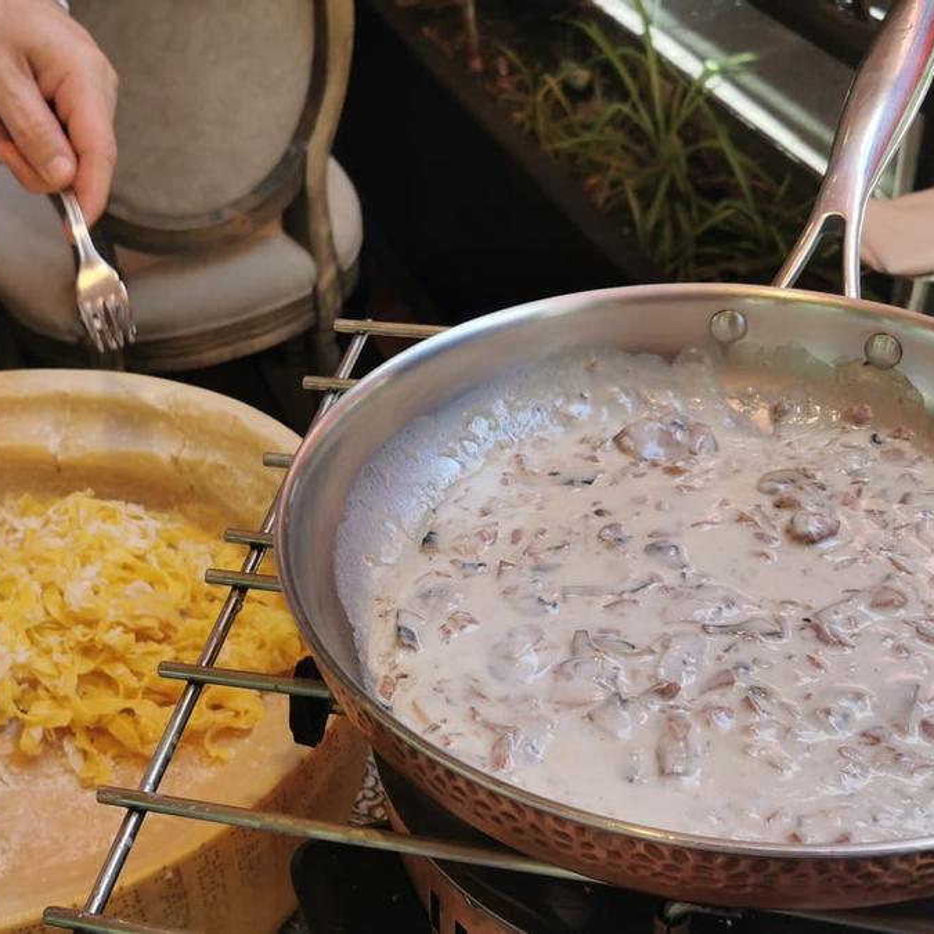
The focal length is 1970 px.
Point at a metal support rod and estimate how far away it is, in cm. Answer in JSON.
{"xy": [194, 688], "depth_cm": 77.1}
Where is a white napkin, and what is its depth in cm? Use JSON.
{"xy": [927, 233], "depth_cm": 128.0}
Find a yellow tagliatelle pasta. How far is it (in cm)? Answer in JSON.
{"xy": [93, 633], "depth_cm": 98.8}
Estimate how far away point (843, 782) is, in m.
0.695
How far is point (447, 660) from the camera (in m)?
0.750
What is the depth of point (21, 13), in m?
1.095
